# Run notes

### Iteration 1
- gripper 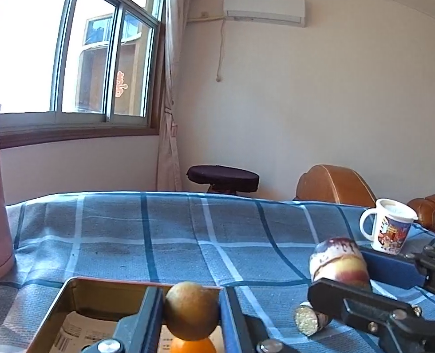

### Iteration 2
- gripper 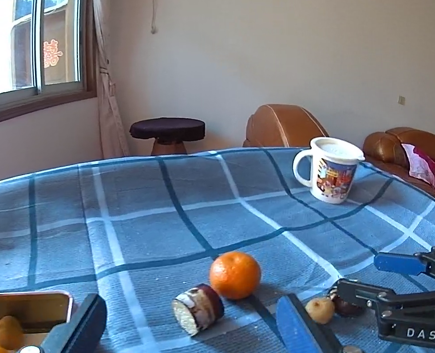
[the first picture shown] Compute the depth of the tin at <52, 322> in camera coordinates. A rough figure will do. 6 inches
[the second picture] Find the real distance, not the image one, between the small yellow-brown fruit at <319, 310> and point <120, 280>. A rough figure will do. 7 inches

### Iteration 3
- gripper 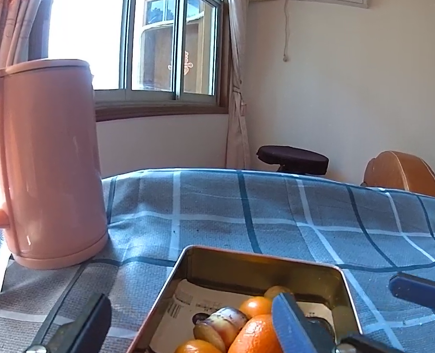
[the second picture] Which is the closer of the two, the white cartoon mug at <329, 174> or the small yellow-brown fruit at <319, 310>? The small yellow-brown fruit
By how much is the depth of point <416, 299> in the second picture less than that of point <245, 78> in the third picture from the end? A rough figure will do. 94 inches
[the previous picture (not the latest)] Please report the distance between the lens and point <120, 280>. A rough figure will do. 9 inches
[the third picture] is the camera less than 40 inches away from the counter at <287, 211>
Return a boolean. True
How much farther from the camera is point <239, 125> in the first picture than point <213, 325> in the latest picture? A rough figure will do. 96 inches
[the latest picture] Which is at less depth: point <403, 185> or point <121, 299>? Point <121, 299>
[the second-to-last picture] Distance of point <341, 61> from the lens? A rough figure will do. 89 inches
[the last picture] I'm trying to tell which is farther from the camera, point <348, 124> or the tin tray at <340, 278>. Point <348, 124>
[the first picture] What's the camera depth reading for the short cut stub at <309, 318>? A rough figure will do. 9 inches
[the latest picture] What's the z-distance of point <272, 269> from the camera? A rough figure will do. 9 inches
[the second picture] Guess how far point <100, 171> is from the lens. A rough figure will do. 15 inches
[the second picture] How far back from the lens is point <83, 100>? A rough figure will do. 77 inches
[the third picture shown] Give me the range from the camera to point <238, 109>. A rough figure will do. 96 inches
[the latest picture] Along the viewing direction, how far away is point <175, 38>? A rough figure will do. 68 inches
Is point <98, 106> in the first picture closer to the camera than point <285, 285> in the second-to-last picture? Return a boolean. False
